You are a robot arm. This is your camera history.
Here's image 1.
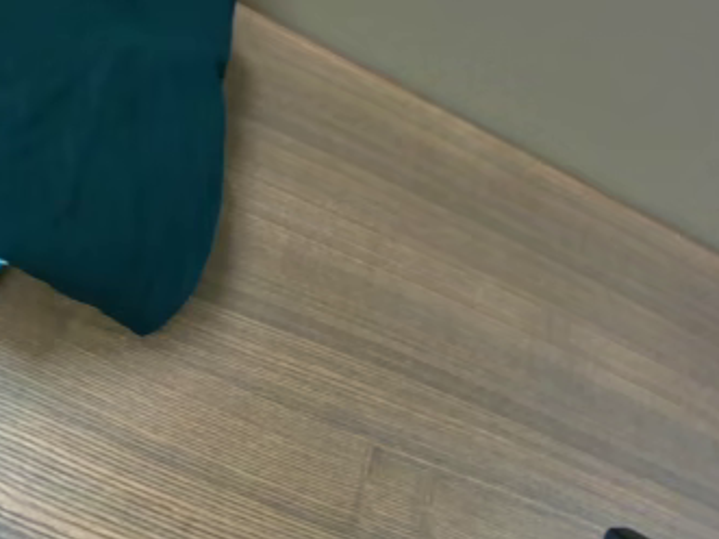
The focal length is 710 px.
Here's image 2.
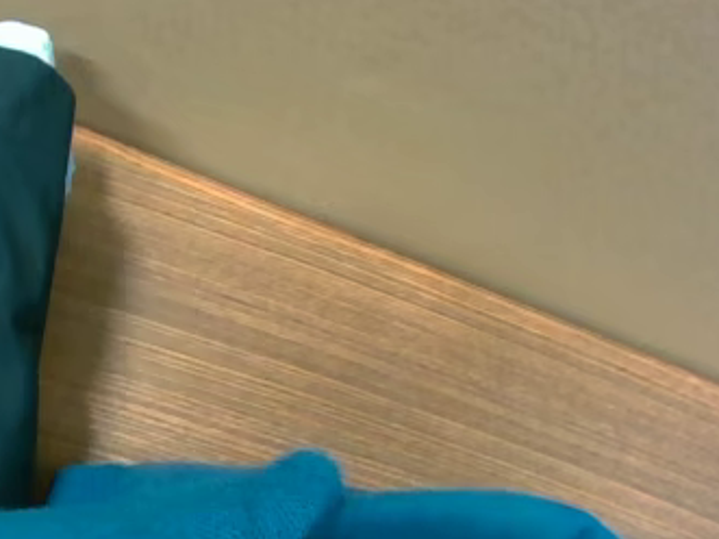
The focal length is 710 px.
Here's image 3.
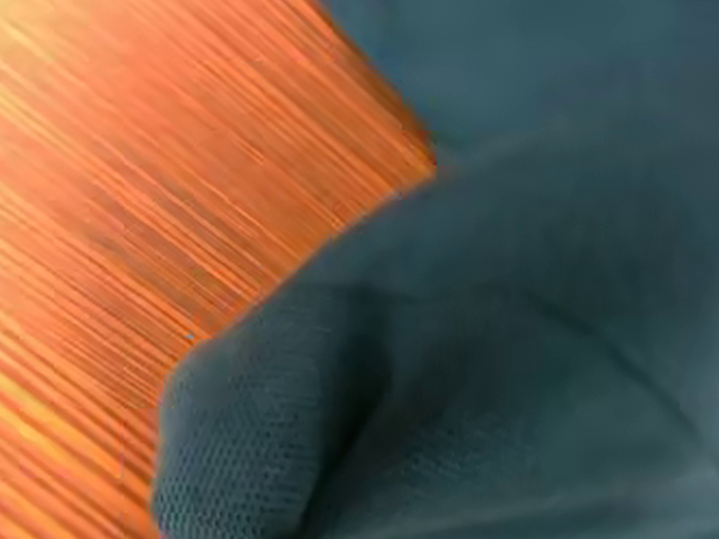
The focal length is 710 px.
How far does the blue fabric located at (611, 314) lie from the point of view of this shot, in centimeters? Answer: 20.8
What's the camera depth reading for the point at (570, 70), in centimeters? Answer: 19.4
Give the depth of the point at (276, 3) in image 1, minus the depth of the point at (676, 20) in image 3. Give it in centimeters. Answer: 30.8
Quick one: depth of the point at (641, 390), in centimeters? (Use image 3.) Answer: 21.6
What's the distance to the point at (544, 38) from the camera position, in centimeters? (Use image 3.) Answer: 19.1
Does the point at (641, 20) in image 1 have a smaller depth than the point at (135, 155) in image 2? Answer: no
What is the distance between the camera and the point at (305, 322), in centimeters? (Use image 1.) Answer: 38.1
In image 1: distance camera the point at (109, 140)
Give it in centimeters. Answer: 29.3
